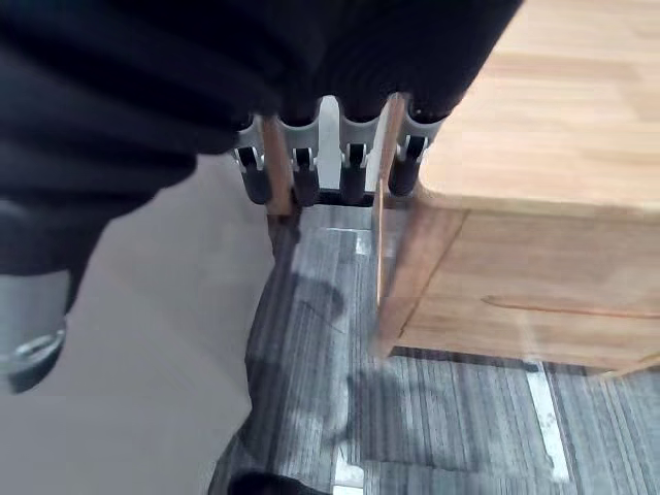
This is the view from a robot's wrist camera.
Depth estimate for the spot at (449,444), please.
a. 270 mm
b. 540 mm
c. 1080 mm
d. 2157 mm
b
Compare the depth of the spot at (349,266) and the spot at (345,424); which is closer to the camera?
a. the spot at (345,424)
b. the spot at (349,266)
a
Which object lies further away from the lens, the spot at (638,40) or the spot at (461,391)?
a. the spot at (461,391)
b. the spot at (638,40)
a
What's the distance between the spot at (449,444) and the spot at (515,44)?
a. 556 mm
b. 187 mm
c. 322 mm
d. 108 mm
a
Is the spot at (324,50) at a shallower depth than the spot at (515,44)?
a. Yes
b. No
a
